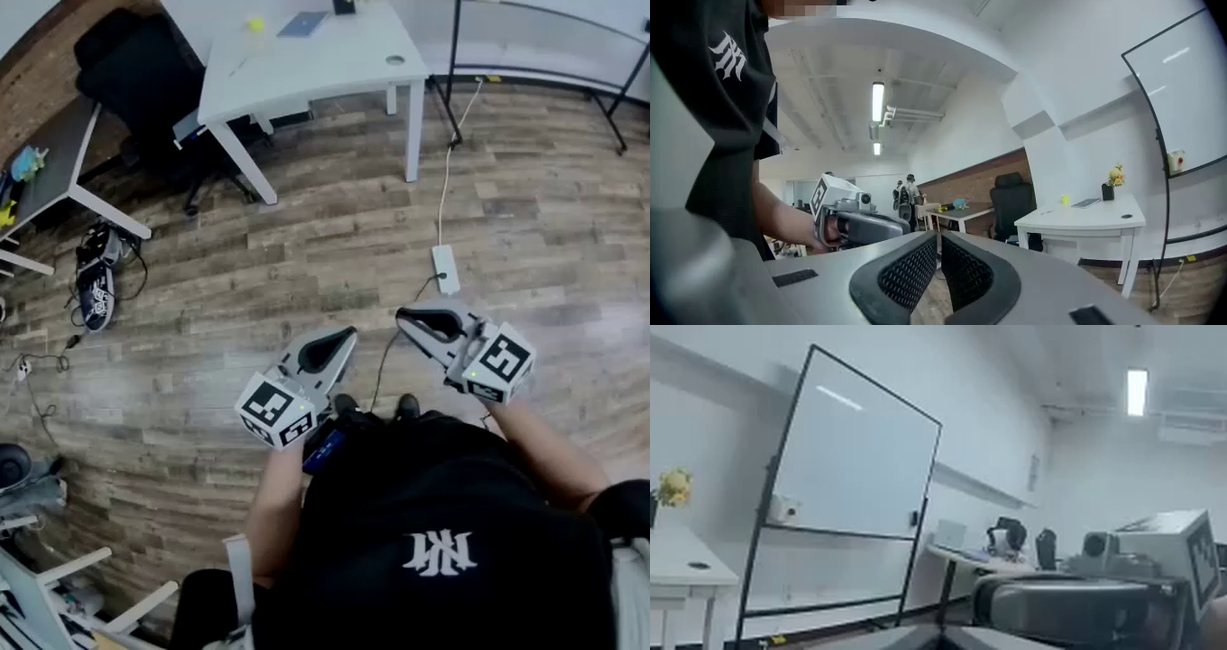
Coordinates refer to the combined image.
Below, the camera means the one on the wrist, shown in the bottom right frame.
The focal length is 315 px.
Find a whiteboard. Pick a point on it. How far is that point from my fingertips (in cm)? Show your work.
Where the fingertips would meet: at (959, 619), depth ≈ 11.0 cm
Whiteboard: at (857, 450), depth ≈ 173.6 cm
Ahead = object depth − fingertip depth = 173.6 − 11.0 = 162.6 cm
Right of the fingertips ≈ -45.8 cm
Down from the fingertips ≈ -18.2 cm
Total distance = √(ahead² + right² + down²) = √(162.6² + (-45.8)² + (-18.2)²) = 169.9 cm
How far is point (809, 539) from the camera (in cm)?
185.6
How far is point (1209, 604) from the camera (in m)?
0.193
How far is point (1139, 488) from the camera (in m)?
4.485
